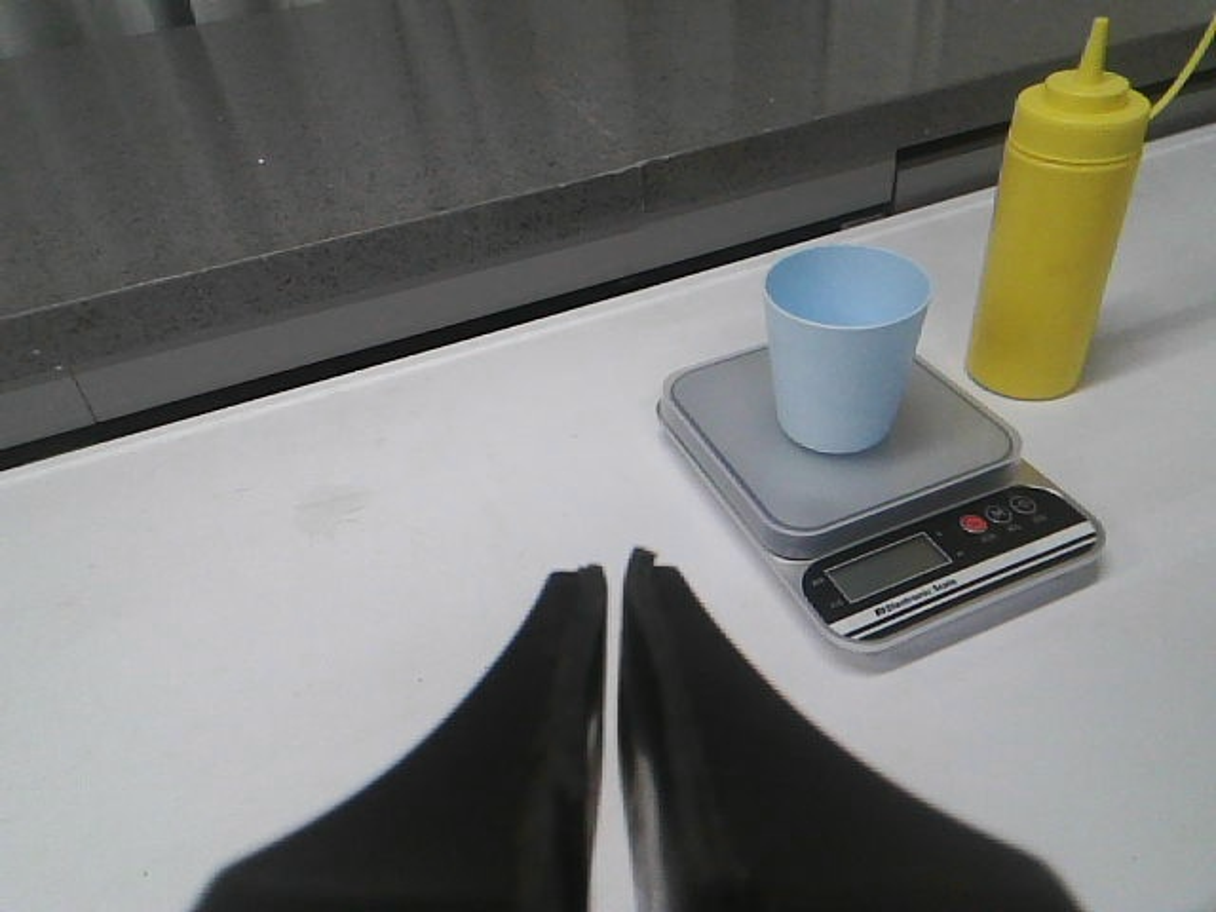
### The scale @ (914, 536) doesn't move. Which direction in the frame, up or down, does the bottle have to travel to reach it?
down

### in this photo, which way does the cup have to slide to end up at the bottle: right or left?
right

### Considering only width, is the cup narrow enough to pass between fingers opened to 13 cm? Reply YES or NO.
YES

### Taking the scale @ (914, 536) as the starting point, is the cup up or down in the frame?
up

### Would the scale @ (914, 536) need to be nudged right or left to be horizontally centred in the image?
left

